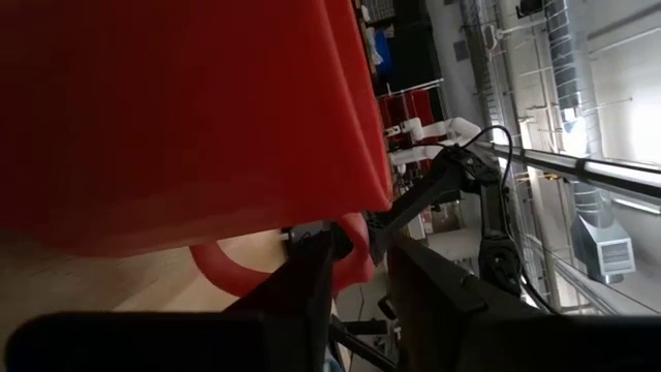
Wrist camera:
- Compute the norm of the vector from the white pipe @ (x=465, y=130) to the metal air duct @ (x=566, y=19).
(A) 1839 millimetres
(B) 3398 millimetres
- (A)
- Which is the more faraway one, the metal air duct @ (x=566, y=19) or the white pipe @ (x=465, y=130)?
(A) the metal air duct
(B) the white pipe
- (A)
